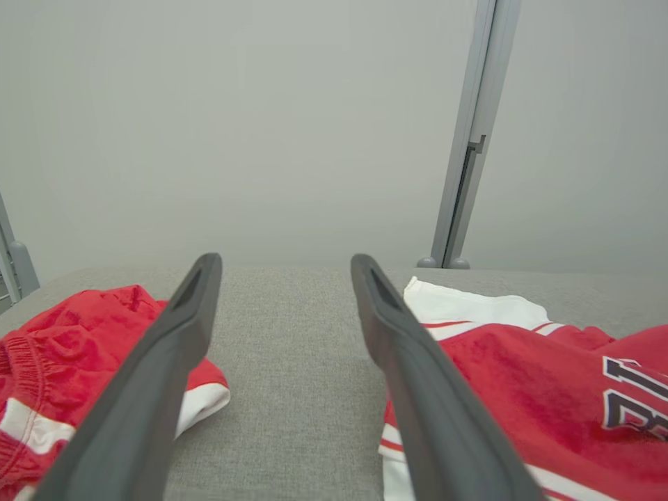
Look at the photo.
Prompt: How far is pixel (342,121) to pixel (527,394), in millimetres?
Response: 539 mm

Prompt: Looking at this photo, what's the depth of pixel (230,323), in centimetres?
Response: 32.2 cm

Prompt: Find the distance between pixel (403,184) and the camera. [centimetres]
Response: 69.8 cm

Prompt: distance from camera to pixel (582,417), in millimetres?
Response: 222 mm

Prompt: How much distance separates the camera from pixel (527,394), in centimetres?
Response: 23.2 cm

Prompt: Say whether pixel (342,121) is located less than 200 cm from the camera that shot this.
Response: yes

